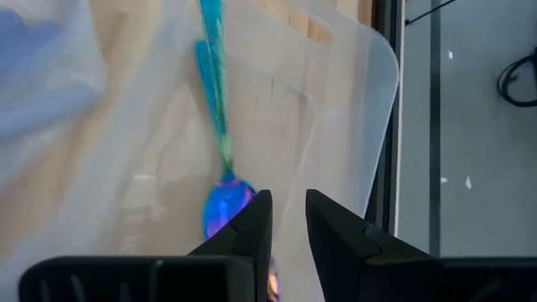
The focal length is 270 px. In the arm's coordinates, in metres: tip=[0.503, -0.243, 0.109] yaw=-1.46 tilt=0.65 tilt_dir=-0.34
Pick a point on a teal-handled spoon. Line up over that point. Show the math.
Teal-handled spoon: pixel (228, 197)
Where the gripper would land: (236, 204)
Gap right in the image ~ -0.011 m
Gap up in the image ~ 0.004 m
Image right, in the arm's axes = (cos(yaw), sin(yaw)) = (cos(-1.46), sin(-1.46)) = (0.111, -0.994)
Image up, in the arm's axes = (-sin(yaw), cos(yaw)) = (0.994, 0.111)
Move = gap right * image right + gap up * image up = -0.011 * (0.111, -0.994) + 0.004 * (0.994, 0.111) = (0.003, 0.011) m
Goal = tip + move = (0.503, -0.243) + (0.003, 0.011) = (0.506, -0.232) m
Length of the move = sqrt(0.003**2 + 0.011**2) = 0.011 m
Lined up before moving (within 0.02 m)? 0.011 < 0.02, so yes
